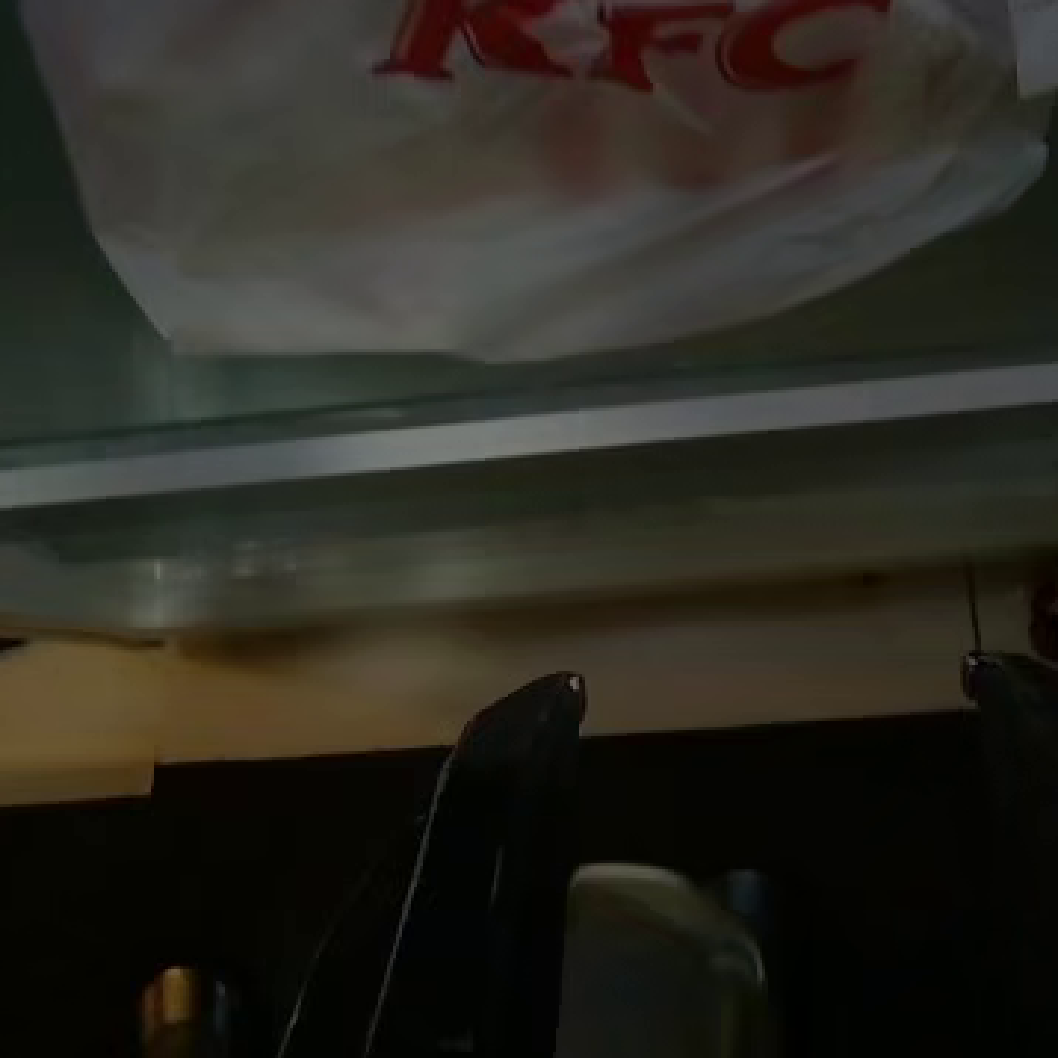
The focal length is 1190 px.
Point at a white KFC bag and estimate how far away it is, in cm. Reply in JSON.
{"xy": [492, 69], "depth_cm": 24.2}
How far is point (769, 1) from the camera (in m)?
0.231
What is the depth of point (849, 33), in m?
0.240
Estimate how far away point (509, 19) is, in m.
0.232
